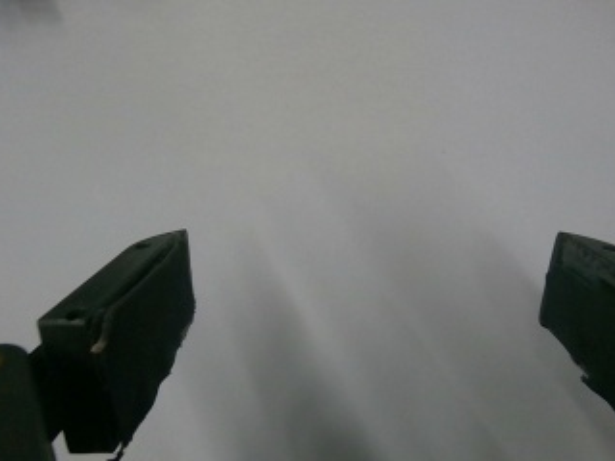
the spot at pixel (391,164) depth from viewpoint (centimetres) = 17.6
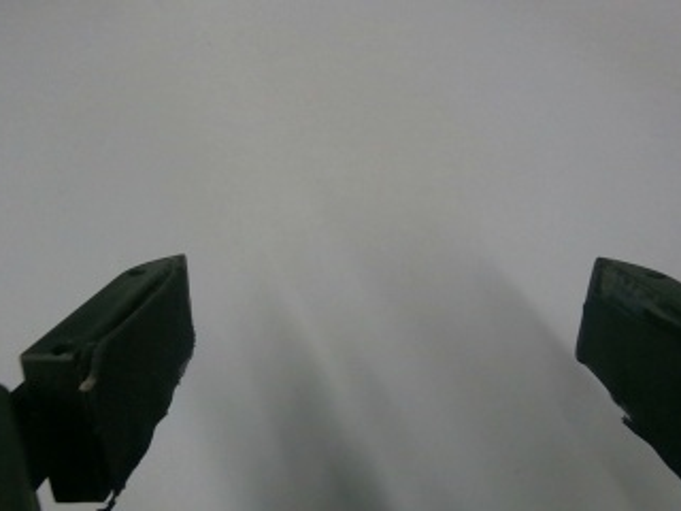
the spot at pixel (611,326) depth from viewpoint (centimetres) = 8.4
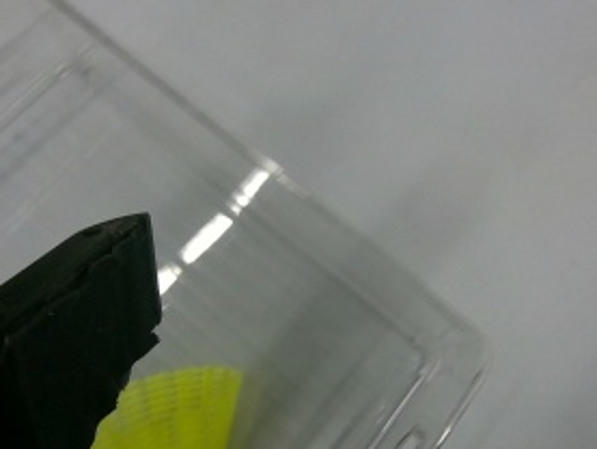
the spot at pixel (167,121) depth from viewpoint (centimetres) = 25.2
